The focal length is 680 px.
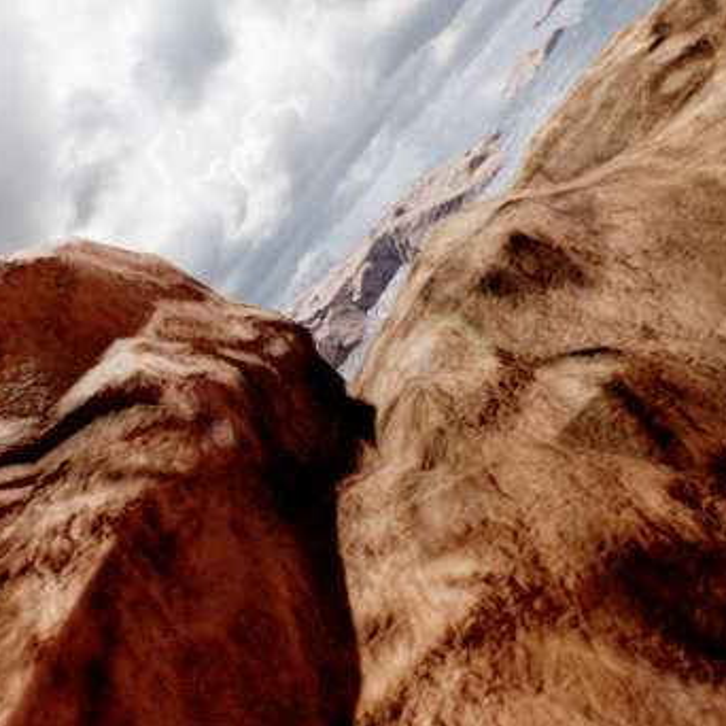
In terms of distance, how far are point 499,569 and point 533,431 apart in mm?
1175

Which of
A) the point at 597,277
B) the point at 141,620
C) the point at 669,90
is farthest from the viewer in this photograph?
the point at 669,90

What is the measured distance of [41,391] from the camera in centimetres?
463

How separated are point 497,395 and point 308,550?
6.01 feet

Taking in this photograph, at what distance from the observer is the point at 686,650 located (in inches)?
126

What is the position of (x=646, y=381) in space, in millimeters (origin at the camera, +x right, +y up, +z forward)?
(1720, -117, 4393)

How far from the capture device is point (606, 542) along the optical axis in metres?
3.58

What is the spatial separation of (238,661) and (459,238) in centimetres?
525

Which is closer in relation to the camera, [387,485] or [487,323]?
[387,485]

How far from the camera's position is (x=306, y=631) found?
3298 millimetres

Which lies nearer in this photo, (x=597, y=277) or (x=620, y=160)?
(x=597, y=277)

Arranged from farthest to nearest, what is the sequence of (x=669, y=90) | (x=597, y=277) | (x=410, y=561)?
(x=669, y=90) → (x=597, y=277) → (x=410, y=561)

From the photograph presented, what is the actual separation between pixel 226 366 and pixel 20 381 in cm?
149

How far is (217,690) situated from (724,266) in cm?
426

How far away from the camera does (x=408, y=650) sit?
3178mm

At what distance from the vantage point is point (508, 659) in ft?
10.1

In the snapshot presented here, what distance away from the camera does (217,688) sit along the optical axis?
9.49ft

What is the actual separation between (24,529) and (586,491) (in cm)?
302

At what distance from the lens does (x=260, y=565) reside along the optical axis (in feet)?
11.2

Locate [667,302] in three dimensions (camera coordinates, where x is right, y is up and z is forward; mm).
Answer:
(2146, 426, 5121)

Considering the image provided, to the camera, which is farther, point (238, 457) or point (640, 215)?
point (640, 215)

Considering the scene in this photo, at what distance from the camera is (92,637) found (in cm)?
269

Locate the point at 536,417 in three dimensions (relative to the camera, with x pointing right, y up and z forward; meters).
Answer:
(1.10, -0.36, 4.56)
